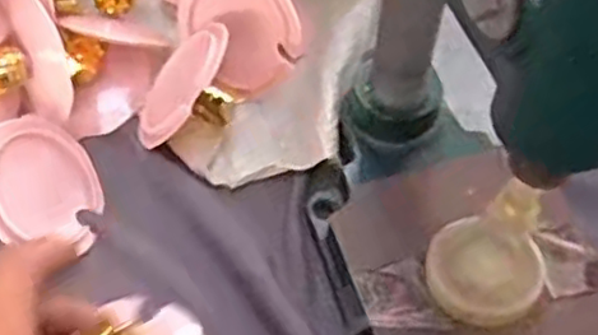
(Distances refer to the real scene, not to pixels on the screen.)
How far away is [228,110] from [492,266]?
0.176 m

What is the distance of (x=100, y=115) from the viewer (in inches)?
20.45

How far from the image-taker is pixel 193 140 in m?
0.438

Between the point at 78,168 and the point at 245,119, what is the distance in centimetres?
9.8

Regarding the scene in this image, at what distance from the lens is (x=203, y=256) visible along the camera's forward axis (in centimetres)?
39.7

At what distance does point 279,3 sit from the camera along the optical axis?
1.423 ft

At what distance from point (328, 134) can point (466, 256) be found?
10.5 centimetres

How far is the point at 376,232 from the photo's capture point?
396mm

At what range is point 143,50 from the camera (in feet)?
1.549

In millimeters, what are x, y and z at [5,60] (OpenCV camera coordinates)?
(-155, -57, 404)

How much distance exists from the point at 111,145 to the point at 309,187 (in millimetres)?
115

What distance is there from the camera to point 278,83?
1.520 ft

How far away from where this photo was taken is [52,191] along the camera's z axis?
39.9cm

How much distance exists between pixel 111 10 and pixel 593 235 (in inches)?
11.39

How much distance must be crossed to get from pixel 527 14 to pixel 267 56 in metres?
0.239

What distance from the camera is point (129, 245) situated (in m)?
0.406

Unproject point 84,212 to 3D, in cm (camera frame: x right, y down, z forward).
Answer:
(-11.5, 2.4, 41.1)

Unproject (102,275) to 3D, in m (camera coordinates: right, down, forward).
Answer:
(-0.102, 0.056, 0.396)
